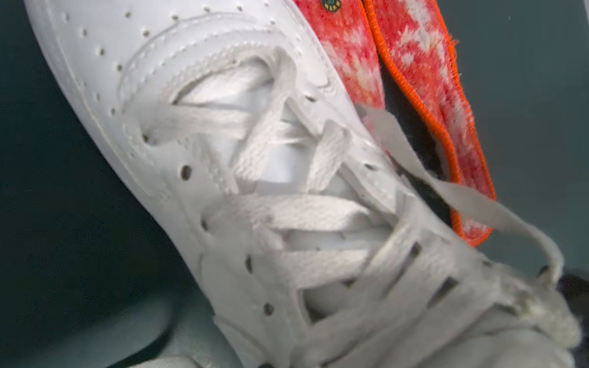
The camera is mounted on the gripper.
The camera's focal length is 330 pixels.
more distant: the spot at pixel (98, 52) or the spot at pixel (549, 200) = spot at pixel (549, 200)
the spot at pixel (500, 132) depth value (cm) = 30
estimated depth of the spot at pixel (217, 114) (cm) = 10
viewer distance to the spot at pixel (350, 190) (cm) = 10
